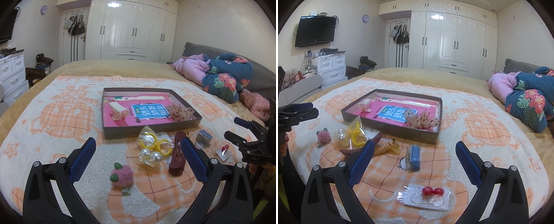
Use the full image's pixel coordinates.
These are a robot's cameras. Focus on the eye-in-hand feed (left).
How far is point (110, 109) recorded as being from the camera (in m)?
0.34

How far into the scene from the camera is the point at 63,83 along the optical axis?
1.589 ft

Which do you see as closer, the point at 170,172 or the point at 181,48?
the point at 170,172

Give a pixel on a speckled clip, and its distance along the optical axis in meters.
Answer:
(181, 112), 0.318 meters

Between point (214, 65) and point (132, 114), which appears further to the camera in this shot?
point (214, 65)

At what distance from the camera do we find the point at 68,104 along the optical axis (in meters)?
0.32

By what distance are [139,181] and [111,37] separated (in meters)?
2.77

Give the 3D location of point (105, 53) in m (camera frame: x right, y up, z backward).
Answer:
(-0.795, 1.371, -2.276)

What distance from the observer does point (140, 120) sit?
0.31 meters

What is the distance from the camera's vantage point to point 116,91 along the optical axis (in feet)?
1.36

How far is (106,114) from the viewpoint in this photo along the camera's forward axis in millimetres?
315

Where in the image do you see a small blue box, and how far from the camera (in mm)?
[204, 137], 236 mm

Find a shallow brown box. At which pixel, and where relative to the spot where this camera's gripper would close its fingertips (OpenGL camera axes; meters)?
(107, 110), offset (-0.099, 0.032, -0.202)

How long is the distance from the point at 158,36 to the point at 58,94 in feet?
9.42

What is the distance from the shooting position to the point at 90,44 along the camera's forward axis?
202.5 cm

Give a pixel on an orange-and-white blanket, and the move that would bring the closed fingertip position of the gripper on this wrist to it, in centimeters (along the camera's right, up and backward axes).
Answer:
(60, 112), offset (-25.1, 2.7, -15.0)

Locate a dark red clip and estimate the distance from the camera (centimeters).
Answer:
(177, 155), 19.8 centimeters

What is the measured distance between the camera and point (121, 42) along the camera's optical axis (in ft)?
7.30

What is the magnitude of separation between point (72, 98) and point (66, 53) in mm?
3129

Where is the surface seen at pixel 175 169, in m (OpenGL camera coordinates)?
(0.071, -0.114, -0.169)

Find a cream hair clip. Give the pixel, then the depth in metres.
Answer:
[117, 110], 0.278 metres

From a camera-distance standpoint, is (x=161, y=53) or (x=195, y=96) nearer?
(x=195, y=96)

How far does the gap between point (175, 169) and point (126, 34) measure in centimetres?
280.0
